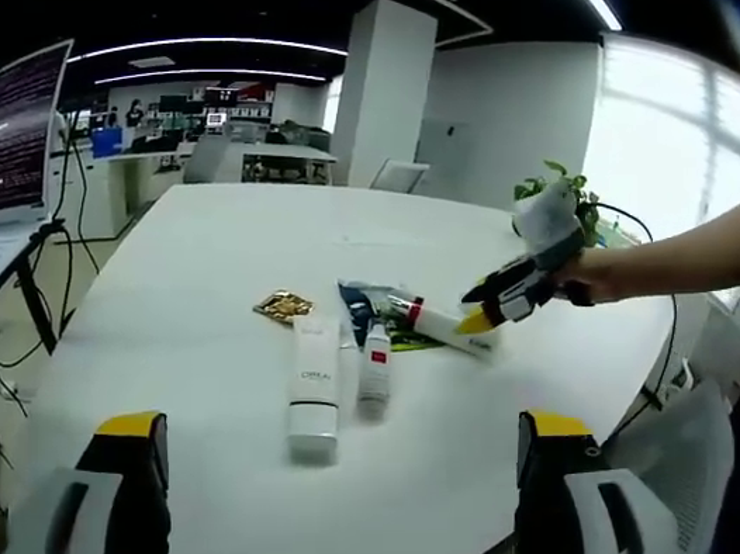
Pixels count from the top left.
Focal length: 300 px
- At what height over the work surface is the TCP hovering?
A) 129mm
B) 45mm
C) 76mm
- A)
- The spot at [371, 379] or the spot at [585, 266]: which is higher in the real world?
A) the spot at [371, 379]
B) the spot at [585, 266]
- B)
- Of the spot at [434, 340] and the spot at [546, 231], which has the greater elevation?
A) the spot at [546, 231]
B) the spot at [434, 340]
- A)
